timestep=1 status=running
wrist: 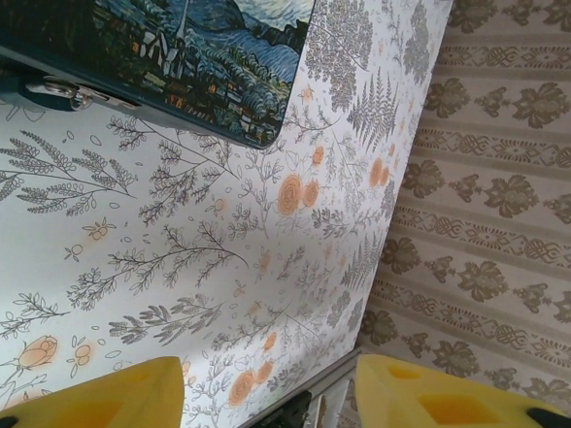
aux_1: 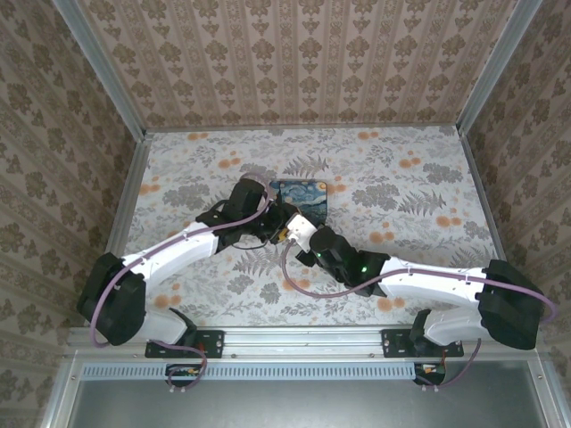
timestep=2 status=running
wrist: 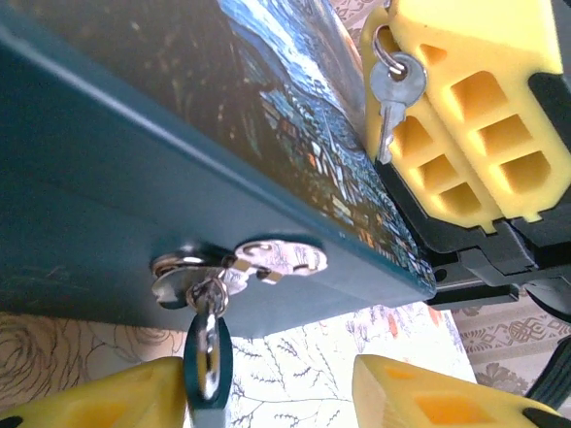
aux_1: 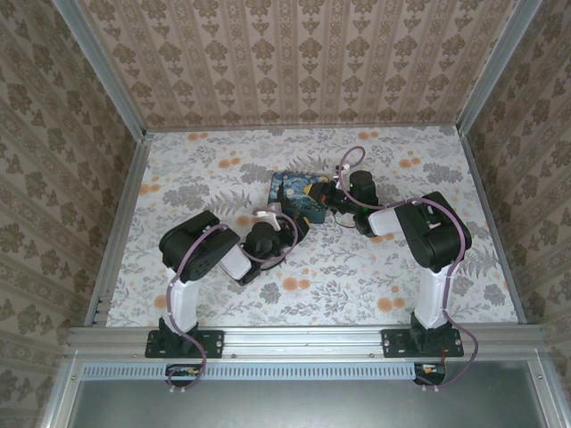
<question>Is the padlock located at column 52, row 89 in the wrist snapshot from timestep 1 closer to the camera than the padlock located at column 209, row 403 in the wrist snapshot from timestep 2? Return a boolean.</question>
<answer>False</answer>
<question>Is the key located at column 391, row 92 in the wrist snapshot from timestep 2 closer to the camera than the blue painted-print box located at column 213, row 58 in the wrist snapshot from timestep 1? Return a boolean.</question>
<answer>True</answer>
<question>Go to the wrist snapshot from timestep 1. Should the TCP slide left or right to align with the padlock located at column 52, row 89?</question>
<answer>left</answer>
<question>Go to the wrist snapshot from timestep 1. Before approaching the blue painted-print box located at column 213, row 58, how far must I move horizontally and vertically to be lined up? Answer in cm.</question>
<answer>left 2.1, then up 6.9</answer>
